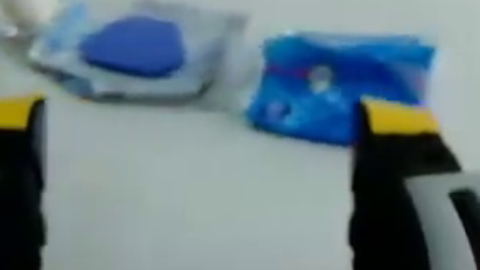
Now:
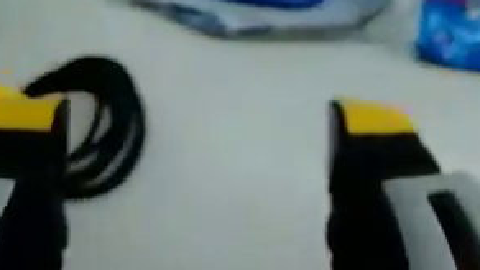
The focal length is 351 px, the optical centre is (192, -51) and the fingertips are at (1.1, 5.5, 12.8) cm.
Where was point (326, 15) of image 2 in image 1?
[173, 84]
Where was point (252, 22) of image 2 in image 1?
[113, 88]
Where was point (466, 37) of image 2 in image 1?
[302, 107]
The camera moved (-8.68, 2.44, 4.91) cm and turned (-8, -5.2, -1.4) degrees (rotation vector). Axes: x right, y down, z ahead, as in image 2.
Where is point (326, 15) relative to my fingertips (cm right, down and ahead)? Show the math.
Match in image 1: (173, 84)
Lens distortion: too large to triangulate
Depth by eye: about 22.7 cm
Right of the camera: about 9.2 cm
Down from the camera: about 4.6 cm
Offset = (right, down, depth) - fingertips = (9.2, 4.6, 22.7) - (1.1, 5.5, 12.8) = (8.1, -0.9, 9.9) cm
Is that point where the fingertips would close? no
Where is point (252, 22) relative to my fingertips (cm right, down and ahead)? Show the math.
Match in image 1: (113, 88)
Lens distortion: too large to triangulate
Depth by eye: about 24.6 cm
Right of the camera = (x - centre x) * depth / focal length = (252 - 192) * 24.6 / 351 = 4.2 cm
Down from the camera = (y - centre y) * depth / focal length = (22 - (-51)) * 24.6 / 351 = 5.1 cm
Offset = (right, down, depth) - fingertips = (4.2, 5.1, 24.6) - (1.1, 5.5, 12.8) = (3.1, -0.4, 11.8) cm
Is that point where the fingertips would close? no
